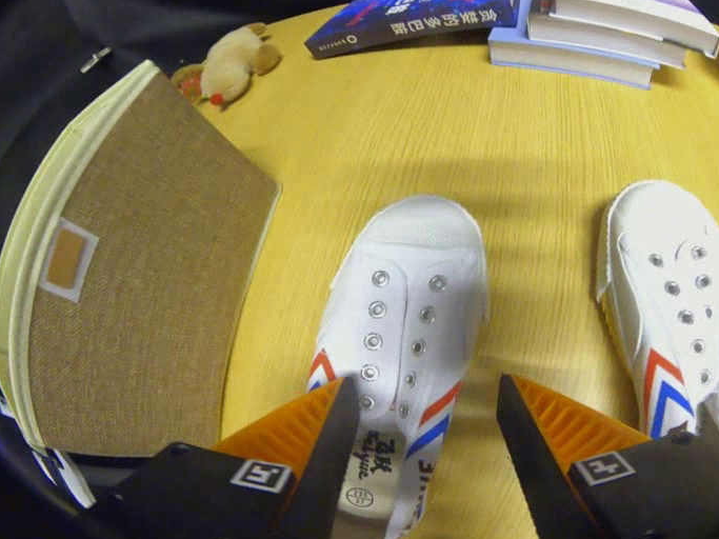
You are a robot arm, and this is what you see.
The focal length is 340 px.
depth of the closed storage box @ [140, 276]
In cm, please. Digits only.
18.3
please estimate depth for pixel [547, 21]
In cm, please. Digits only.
19.4
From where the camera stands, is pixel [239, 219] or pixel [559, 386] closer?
pixel [559, 386]
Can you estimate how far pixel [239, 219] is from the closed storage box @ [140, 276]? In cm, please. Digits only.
10.4
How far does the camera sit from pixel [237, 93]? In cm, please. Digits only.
40.9
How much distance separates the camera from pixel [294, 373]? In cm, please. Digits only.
24.0
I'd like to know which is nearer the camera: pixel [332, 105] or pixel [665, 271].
pixel [665, 271]
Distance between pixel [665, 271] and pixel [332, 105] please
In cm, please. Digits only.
34.8
